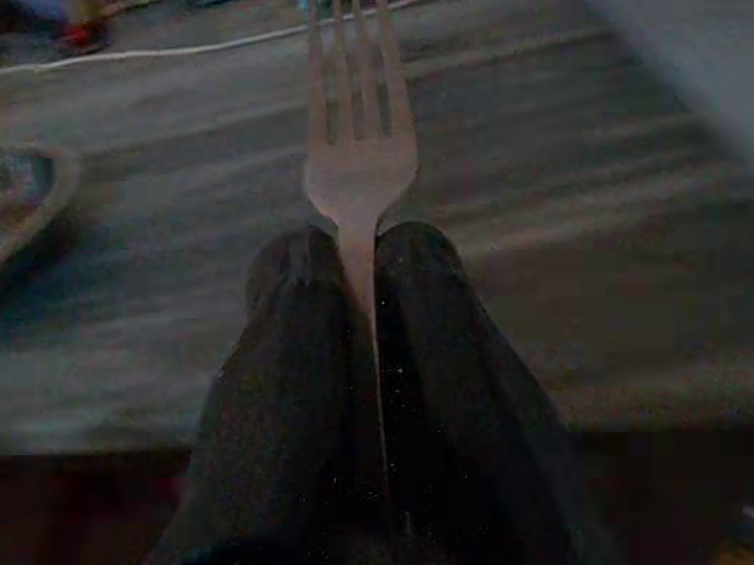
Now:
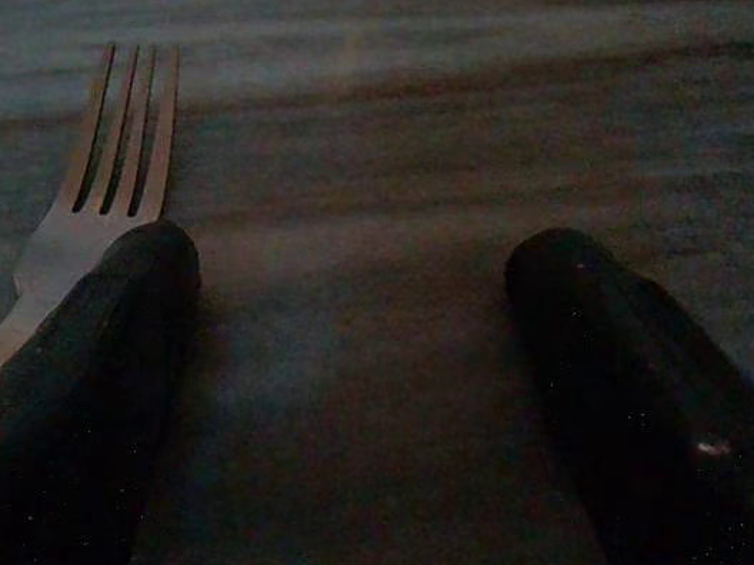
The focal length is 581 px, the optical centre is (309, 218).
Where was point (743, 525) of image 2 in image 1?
on the gripper
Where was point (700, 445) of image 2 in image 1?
on the gripper
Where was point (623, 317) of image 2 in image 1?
on the gripper
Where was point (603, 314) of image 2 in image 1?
on the gripper
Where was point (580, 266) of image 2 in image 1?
on the gripper
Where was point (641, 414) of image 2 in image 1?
on the gripper
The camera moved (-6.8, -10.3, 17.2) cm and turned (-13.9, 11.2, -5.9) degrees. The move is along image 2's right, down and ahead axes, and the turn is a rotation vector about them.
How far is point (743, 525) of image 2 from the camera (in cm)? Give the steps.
Same point in image 1: it moves with the camera, so can't triangulate
Depth ≈ 5.2 cm
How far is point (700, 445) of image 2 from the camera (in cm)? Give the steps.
Same point in image 1: it moves with the camera, so can't triangulate
Depth ≈ 5.6 cm
